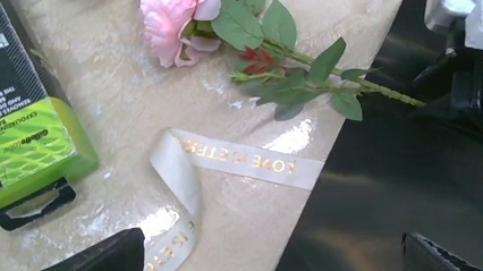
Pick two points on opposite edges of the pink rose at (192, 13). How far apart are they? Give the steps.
Actual size ≈ 5.3 cm
Edges: (144, 17), (219, 11)
Size in the image = sqrt((219 - 144)^2 + (17 - 11)^2) = 75 px
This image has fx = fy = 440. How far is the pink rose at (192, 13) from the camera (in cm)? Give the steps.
Distance = focal length * actual size / size in the image = 440 * 5.3 / 75 = 31.1 cm
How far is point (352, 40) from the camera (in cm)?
38.2
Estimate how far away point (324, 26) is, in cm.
38.1
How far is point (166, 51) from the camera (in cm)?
33.4
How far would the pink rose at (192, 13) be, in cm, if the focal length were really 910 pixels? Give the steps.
Distance = focal length * actual size / size in the image = 910 * 5.3 / 75 = 64.3 cm
